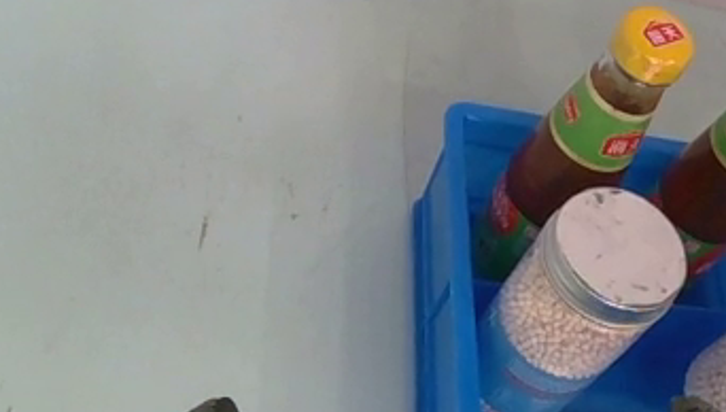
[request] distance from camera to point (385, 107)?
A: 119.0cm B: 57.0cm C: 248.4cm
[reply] B
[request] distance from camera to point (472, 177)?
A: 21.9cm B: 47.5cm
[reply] B
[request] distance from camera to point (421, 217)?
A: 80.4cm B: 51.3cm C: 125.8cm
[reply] B
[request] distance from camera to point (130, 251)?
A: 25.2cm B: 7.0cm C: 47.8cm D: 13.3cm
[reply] C
